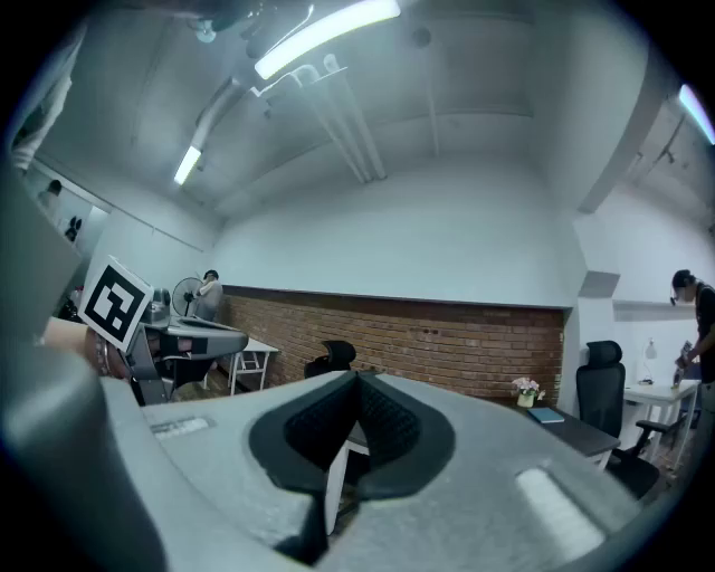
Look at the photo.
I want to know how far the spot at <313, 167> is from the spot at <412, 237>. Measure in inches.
69.5
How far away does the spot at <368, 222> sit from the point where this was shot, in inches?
63.4
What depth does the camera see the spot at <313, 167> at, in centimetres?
202.0
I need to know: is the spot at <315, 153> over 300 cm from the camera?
No
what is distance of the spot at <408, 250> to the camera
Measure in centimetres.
135.9
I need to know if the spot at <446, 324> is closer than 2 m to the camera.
Yes
